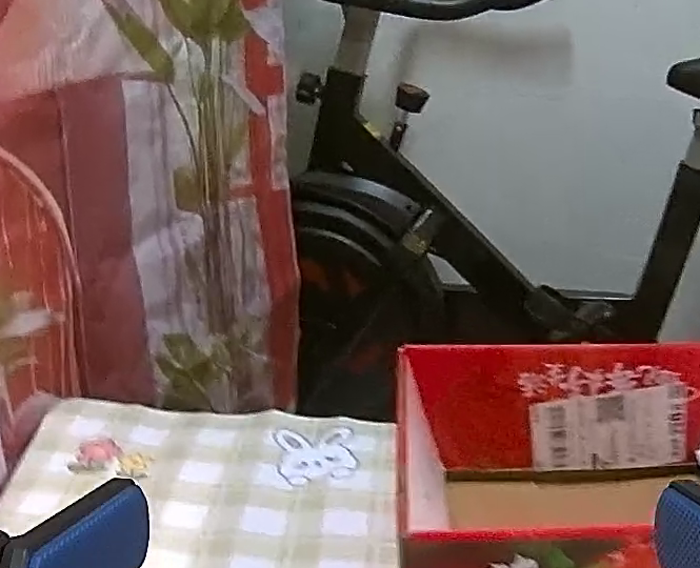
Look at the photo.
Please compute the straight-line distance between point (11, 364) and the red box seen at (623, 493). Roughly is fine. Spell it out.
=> fifty-seven centimetres
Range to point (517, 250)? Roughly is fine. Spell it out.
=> one hundred fifty-five centimetres
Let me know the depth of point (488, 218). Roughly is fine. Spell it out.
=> one hundred fifty-five centimetres
